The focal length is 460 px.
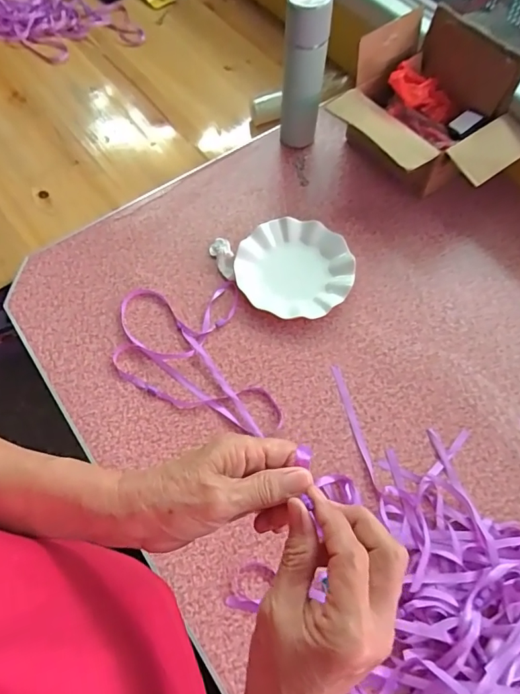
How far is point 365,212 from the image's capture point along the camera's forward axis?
2.617ft

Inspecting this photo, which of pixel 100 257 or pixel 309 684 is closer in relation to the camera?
pixel 309 684

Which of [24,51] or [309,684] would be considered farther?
[24,51]

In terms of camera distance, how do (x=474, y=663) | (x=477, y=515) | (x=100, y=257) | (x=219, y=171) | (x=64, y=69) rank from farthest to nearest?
1. (x=64, y=69)
2. (x=219, y=171)
3. (x=100, y=257)
4. (x=477, y=515)
5. (x=474, y=663)

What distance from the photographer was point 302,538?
278 mm

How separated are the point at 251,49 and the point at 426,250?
612 millimetres

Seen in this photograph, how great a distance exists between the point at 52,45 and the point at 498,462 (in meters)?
1.236

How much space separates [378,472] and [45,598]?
45.2 centimetres

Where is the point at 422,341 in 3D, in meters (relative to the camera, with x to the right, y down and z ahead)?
(0.240, -0.008, 0.692)

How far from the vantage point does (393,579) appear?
0.263 metres

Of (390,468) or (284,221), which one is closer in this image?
(390,468)

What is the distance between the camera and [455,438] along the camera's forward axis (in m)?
0.629

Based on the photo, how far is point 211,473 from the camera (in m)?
0.287

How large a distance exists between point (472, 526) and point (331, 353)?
0.285m

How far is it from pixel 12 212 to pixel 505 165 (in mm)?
833

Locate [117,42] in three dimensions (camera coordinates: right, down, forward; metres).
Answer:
(-0.326, -0.696, 1.045)

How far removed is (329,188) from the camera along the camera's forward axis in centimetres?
82.4

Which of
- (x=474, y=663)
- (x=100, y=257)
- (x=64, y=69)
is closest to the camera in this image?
(x=474, y=663)

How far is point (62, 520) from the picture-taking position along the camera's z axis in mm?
295

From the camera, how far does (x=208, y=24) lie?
104.5 cm

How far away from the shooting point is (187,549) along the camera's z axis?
56.5cm

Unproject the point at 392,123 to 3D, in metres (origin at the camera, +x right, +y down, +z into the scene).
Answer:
(0.200, -0.339, 0.708)

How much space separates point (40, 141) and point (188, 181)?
1.130ft
